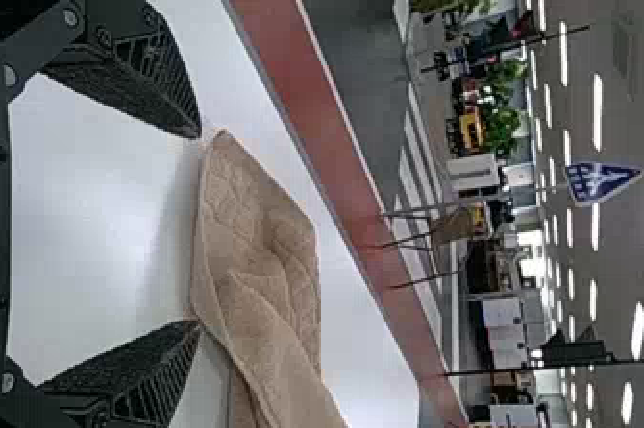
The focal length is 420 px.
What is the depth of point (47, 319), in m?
0.214
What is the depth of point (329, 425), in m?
0.420
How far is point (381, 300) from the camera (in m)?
3.357
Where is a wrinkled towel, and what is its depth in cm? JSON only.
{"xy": [256, 277], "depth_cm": 33.7}
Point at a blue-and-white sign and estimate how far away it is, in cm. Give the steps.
Location: (598, 181)
Endpoints: (569, 188), (641, 169)
Apparent size = sqrt((641 - 569)^2 + (188 - 169)^2) = 74 px
Physical size: about 50.9 cm
Depth = focal length * physical size / apparent size = 420 * 50.9 / 74 = 288.9 cm
